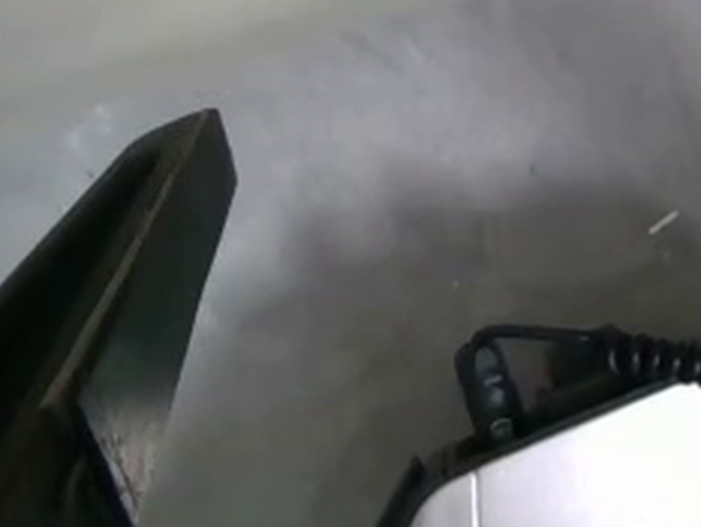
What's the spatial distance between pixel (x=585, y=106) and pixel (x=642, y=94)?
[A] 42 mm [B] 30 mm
[A]

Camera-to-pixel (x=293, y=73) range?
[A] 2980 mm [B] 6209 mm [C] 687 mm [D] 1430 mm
[C]

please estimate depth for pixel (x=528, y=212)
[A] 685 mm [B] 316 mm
[A]

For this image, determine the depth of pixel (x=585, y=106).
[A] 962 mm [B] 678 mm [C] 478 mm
[B]

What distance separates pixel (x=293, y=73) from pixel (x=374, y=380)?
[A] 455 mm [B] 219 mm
[B]

